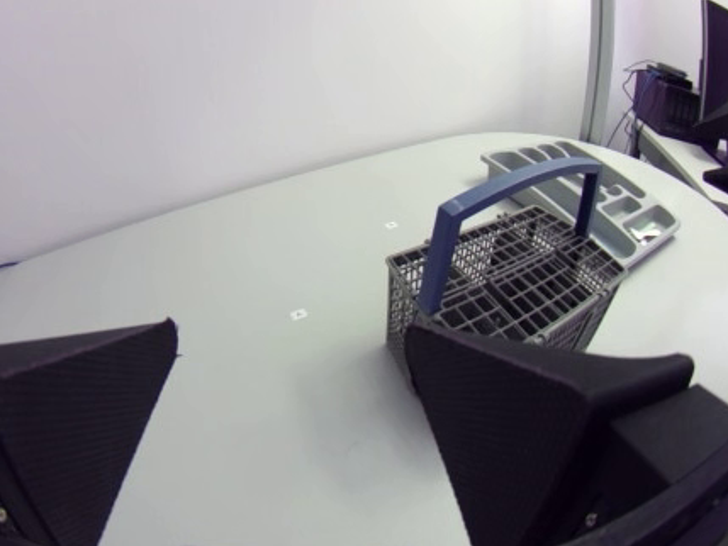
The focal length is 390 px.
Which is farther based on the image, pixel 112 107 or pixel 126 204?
pixel 126 204

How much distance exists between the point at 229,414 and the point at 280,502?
0.362ft

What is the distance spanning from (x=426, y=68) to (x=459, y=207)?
717mm

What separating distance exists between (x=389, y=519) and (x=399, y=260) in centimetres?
23.6

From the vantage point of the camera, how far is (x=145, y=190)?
0.634m

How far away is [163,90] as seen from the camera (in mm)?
551

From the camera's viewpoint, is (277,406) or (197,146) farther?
(197,146)

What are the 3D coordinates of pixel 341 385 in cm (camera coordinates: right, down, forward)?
(-2.0, 11.8, 39.0)

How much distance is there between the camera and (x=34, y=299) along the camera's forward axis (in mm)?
463

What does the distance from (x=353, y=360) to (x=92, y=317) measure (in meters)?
0.370

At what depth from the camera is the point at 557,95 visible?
1120mm

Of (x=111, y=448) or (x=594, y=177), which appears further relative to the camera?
(x=594, y=177)

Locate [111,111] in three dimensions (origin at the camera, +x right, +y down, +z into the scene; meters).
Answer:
(-0.432, -0.278, 0.517)

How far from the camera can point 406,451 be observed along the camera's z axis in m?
0.331

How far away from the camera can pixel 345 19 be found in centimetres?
65.0

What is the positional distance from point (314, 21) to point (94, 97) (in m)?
0.440

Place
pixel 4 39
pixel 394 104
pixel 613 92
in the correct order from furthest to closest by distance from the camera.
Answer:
pixel 613 92, pixel 394 104, pixel 4 39

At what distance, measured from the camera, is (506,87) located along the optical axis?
982 mm

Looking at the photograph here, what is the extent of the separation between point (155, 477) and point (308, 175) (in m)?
0.635

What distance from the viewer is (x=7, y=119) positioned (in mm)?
405

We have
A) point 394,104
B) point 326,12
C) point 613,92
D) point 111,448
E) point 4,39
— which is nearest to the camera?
point 111,448

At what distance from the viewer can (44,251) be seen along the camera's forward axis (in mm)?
573

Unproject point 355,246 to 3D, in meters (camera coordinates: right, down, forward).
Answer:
(-0.013, -0.039, 0.579)
